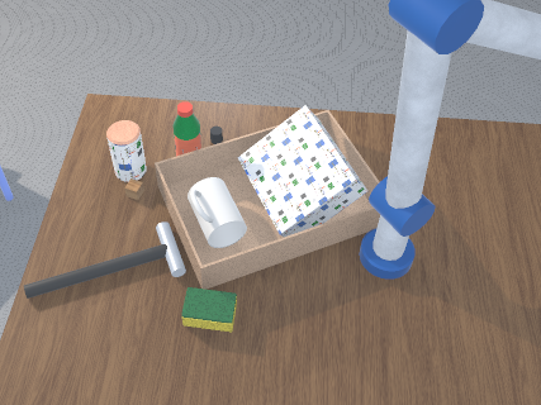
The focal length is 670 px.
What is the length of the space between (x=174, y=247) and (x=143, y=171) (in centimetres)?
20.6

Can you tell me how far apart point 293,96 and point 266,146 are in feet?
4.62

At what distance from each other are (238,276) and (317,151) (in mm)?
274

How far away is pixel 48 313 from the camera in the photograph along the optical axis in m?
1.18

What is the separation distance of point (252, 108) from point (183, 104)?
26.1cm

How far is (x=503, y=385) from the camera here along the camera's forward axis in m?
1.14

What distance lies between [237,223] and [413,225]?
13.12 inches

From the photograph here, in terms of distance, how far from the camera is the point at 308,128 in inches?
50.83

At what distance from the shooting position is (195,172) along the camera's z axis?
54.10 inches

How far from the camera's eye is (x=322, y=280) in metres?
1.25

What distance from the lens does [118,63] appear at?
278.5 centimetres

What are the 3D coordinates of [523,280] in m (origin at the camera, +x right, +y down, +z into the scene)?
(0.455, 0.139, 1.265)

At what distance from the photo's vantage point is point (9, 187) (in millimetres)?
2298

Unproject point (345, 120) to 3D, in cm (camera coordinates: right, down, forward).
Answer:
(16.4, -18.0, 149.5)

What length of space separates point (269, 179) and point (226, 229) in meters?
0.13

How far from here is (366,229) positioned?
4.291 ft

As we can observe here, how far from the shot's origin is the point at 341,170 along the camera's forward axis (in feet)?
4.02

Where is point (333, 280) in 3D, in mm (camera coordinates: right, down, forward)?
(114, 141, 1249)
